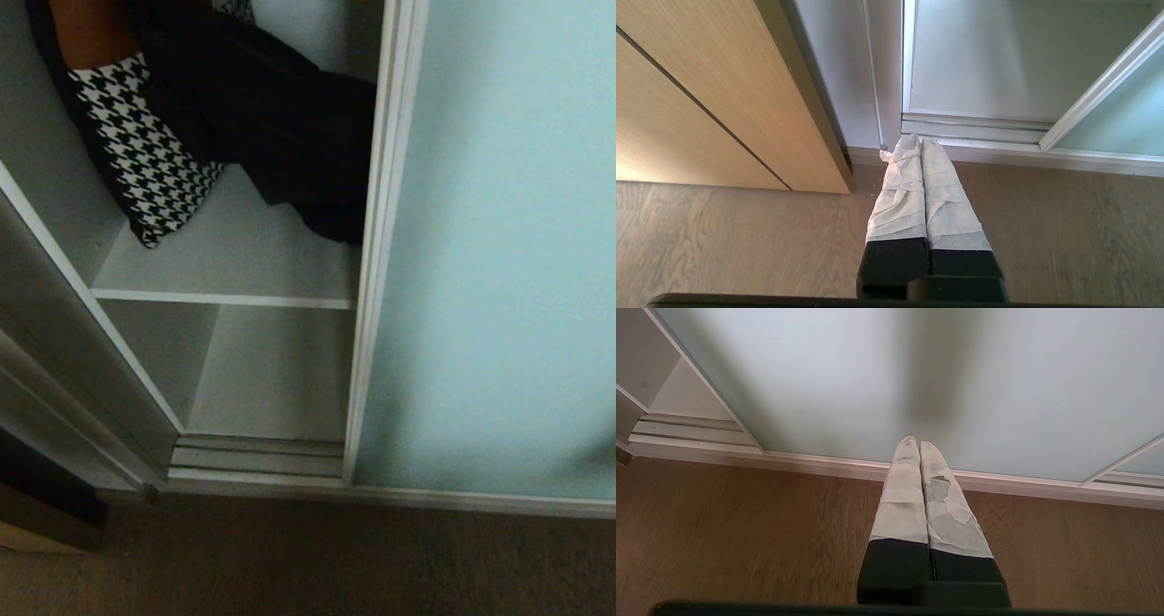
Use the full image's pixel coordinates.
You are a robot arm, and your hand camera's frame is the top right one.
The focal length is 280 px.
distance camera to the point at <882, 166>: 0.746 m.
